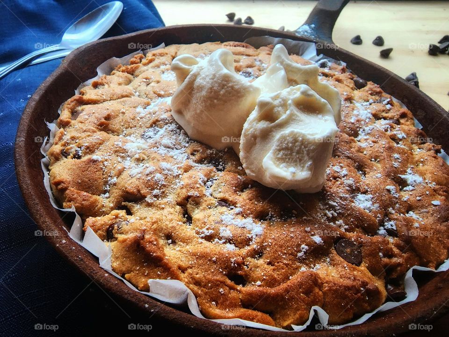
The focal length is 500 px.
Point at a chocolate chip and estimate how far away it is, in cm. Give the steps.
Location: (349, 251)
Edges: (337, 241), (361, 262)
Size in the image = sqrt((361 - 337)^2 + (262 - 241)^2) = 32 px
Physical size: about 1.3 cm
Distance from the camera = focal length * physical size / size in the image = 500 * 1.3 / 32 = 20.3 cm
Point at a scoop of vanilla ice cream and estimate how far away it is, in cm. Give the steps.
Location: (289, 140)
Edges: (275, 187), (304, 84)
Size in the image = sqrt((304 - 275)^2 + (187 - 84)^2) = 107 px
Physical size: about 4.3 cm
Distance from the camera = focal length * physical size / size in the image = 500 * 4.3 / 107 = 20.1 cm
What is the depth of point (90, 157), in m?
0.219
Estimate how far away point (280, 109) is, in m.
0.205
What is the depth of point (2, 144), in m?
0.260
